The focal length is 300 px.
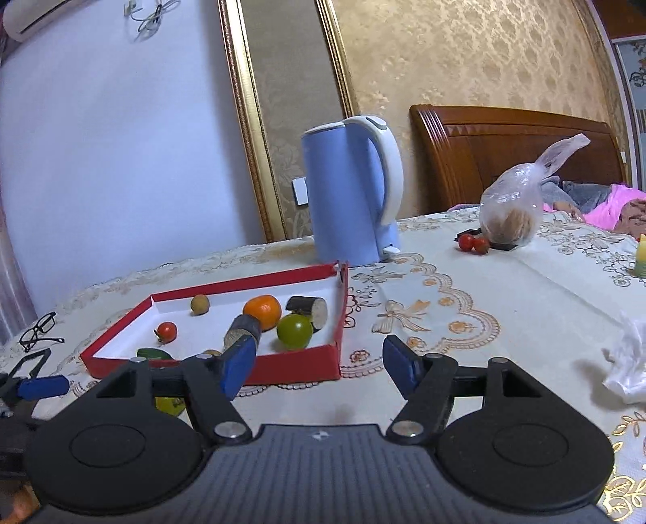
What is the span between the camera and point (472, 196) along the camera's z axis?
1.022 meters

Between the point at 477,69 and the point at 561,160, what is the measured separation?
1148 mm

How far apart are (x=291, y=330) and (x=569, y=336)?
0.260m

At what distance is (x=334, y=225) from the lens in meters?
0.472

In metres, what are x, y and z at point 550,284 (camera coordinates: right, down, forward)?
(0.271, 0.018, 0.280)

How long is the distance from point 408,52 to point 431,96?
0.703ft

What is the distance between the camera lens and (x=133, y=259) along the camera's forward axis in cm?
103.0

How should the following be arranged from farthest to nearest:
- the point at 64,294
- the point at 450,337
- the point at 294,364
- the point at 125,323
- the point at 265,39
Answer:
the point at 64,294 > the point at 265,39 > the point at 125,323 > the point at 450,337 > the point at 294,364

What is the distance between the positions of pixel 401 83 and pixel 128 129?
1.081 metres

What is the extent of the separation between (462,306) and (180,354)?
31.7 cm

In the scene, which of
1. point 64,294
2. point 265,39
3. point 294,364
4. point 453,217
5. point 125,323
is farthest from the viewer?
point 64,294

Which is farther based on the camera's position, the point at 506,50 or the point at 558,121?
the point at 558,121

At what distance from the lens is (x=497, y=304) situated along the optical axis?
0.914 feet

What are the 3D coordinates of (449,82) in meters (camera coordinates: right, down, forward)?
(0.556, -0.803, 1.024)

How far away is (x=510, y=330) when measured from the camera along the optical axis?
0.233 m

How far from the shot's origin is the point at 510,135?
1.058 metres

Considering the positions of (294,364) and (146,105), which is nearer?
(294,364)

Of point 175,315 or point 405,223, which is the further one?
point 405,223

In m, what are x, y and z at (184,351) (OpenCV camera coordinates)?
(-0.158, 0.095, 0.317)

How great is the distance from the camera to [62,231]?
0.928 meters

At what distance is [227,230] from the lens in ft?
3.525

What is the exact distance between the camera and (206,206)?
1.038 metres

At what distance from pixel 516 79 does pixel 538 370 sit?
5.279 feet
